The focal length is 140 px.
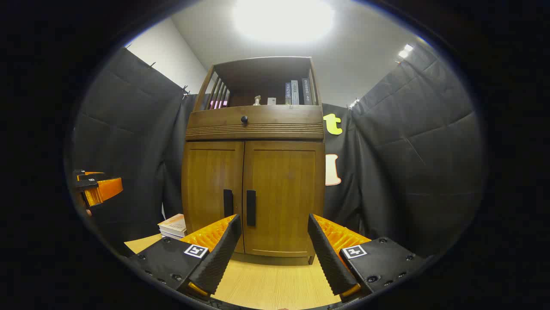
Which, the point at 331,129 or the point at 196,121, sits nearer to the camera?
the point at 196,121

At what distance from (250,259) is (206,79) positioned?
3.435ft

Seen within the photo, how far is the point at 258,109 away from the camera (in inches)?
19.41

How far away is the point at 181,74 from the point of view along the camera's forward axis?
1161 mm

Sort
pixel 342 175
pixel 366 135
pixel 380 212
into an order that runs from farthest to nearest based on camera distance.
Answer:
pixel 342 175 > pixel 366 135 > pixel 380 212

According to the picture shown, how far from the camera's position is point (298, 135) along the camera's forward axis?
0.461m

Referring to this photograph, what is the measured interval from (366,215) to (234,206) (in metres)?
1.005

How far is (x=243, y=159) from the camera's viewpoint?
466mm

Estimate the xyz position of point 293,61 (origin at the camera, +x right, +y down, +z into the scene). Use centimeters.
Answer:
(9.7, -60.5, 58.4)

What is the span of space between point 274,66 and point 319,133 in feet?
1.847

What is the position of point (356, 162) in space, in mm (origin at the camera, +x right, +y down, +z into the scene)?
(748, 43, 1126)

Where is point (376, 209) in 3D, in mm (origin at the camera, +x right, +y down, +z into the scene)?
(754, 441, 766)

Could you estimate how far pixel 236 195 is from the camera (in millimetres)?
450

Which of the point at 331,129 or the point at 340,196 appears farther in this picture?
the point at 331,129

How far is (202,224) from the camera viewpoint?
445 mm

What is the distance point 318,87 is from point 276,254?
0.800 metres

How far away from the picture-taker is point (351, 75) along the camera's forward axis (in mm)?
1652

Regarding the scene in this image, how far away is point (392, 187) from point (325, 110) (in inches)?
43.07

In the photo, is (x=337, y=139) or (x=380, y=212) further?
(x=337, y=139)

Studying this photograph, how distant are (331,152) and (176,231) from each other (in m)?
1.335

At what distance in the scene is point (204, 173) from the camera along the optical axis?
0.466 meters

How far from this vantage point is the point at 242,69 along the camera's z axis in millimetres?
665

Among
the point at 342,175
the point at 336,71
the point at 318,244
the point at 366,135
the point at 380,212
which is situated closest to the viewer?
the point at 318,244
